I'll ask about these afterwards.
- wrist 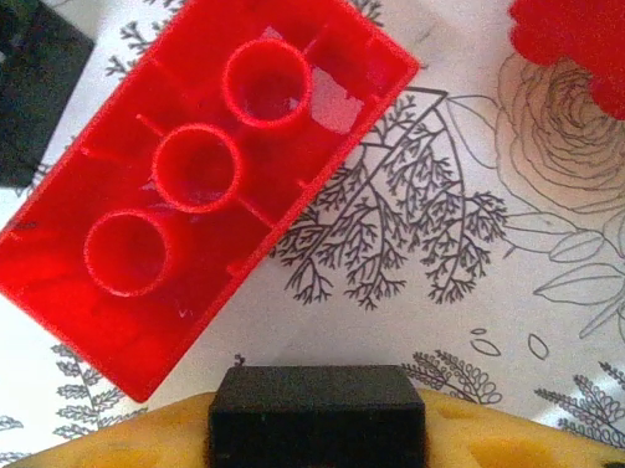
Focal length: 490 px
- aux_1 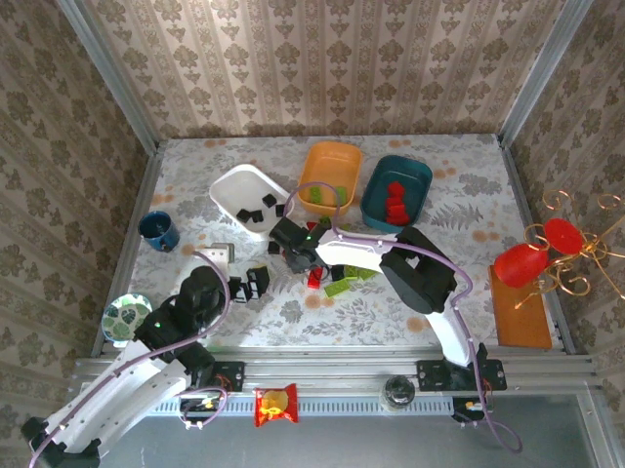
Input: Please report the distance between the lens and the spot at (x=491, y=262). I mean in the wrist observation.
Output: Around 9.4cm
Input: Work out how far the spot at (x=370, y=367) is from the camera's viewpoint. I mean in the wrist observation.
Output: Around 9.1cm
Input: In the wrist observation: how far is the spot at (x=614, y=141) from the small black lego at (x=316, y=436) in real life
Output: Around 7.8cm
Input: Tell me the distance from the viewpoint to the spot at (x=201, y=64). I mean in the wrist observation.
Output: Around 7.8cm
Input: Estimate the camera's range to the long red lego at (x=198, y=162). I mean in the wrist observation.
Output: Around 7.9cm
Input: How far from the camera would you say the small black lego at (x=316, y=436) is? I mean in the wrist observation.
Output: Around 7.3cm
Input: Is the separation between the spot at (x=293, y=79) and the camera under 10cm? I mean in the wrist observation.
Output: Yes
